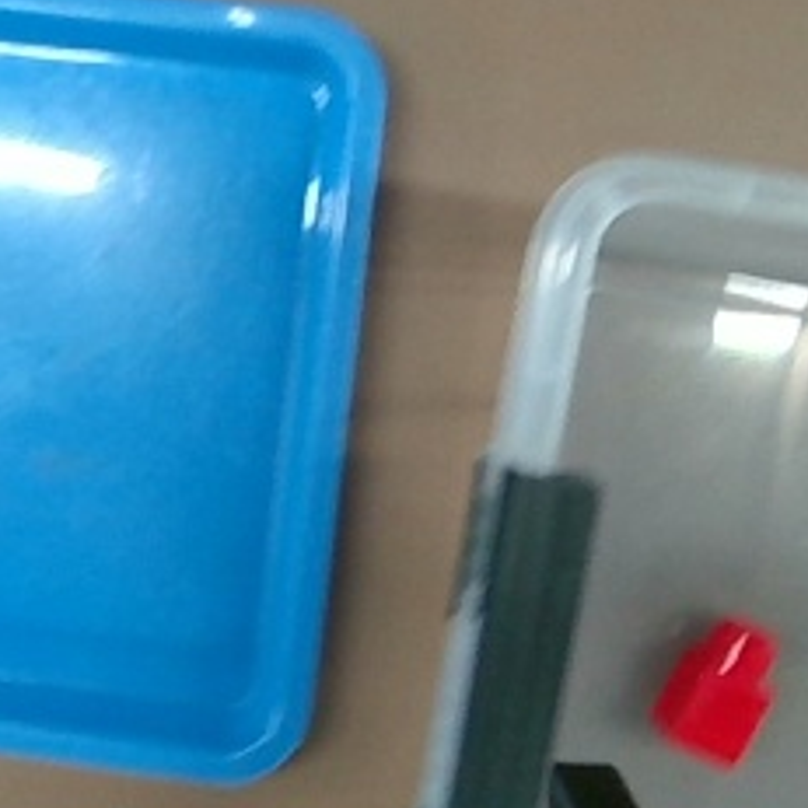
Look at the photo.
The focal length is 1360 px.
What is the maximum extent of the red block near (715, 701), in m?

0.058 metres

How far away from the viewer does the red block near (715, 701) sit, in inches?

22.1 inches

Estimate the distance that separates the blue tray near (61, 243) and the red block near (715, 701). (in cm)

34.1 centimetres

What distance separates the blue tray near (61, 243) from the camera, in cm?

60.5 centimetres

